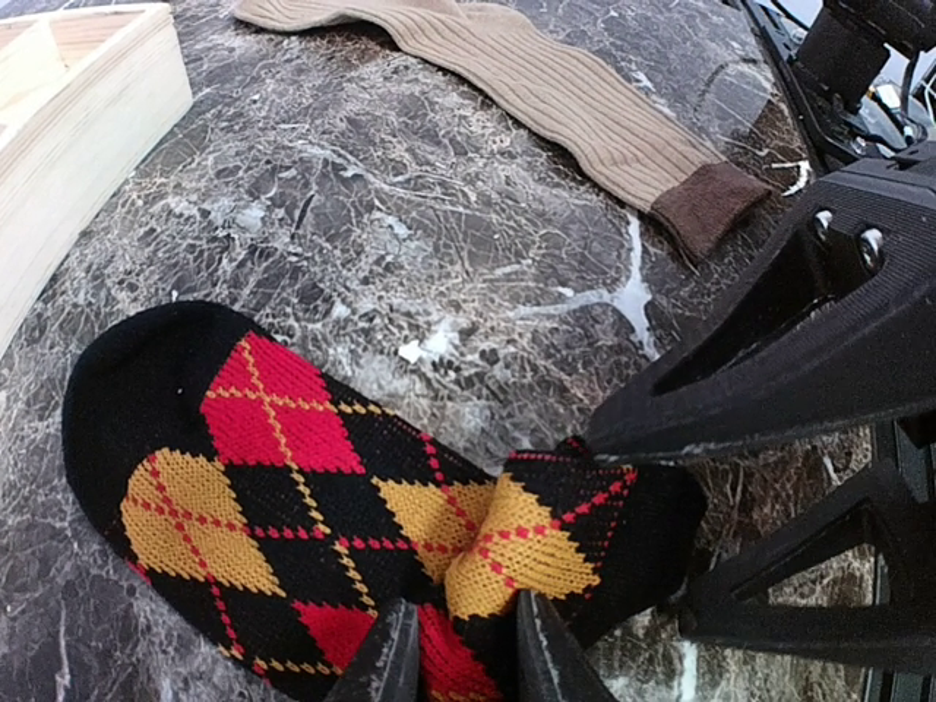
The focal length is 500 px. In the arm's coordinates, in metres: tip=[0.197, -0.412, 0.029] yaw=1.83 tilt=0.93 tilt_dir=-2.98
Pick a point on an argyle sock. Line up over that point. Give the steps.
Argyle sock: at (274, 500)
Going straight down, the gripper lands at: (466, 619)
Gap right in the image ≈ -0.044 m
Gap up in the image ≈ 0.026 m
Image right, in the arm's axes = (cos(yaw), sin(yaw)) = (cos(1.83), sin(1.83)) = (-0.256, 0.967)
Image up, in the arm's axes = (-sin(yaw), cos(yaw)) = (-0.967, -0.256)
Move = gap right · image right + gap up · image up = -0.044 · (-0.256, 0.967) + 0.026 · (-0.967, -0.256) = (-0.014, -0.049) m
Target = tip + move = (0.197, -0.412) + (-0.014, -0.049) = (0.183, -0.461) m
Length of the move = √((-0.014)² + (-0.049)²) = 0.051 m
Lined up to begin with (within 0.02 m)? 0.051 ≥ 0.02, so no
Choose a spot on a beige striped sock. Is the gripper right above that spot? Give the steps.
Beige striped sock: at (553, 87)
Going straight down, the gripper lands at: (466, 619)
Gap right in the image ≈ 0.047 m
Gap up in the image ≈ 0.213 m
Image right, in the arm's axes = (cos(yaw), sin(yaw)) = (cos(1.83), sin(1.83)) = (-0.256, 0.967)
Image up, in the arm's axes = (-sin(yaw), cos(yaw)) = (-0.967, -0.256)
Move = gap right · image right + gap up · image up = 0.047 · (-0.256, 0.967) + 0.213 · (-0.967, -0.256) = (-0.218, -0.009) m
Target = tip + move = (0.197, -0.412) + (-0.218, -0.009) = (-0.021, -0.421) m
Length of the move = √((-0.218)² + (-0.009)²) = 0.218 m
Lined up (within 0.02 m)? 0.218 ≥ 0.02, so no
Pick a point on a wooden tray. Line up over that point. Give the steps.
Wooden tray: at (95, 88)
Going straight down, the gripper lands at: (466, 619)
Gap right in the image ≈ -0.131 m
Gap up in the image ≈ 0.146 m
Image right, in the arm's axes = (cos(yaw), sin(yaw)) = (cos(1.83), sin(1.83)) = (-0.256, 0.967)
Image up, in the arm's axes = (-sin(yaw), cos(yaw)) = (-0.967, -0.256)
Move = gap right · image right + gap up · image up = -0.131 · (-0.256, 0.967) + 0.146 · (-0.967, -0.256) = (-0.108, -0.164) m
Target = tip + move = (0.197, -0.412) + (-0.108, -0.164) = (0.089, -0.576) m
Length of the move = √((-0.108)² + (-0.164)²) = 0.196 m
Lined up to begin with (within 0.02 m)? 0.196 ≥ 0.02, so no
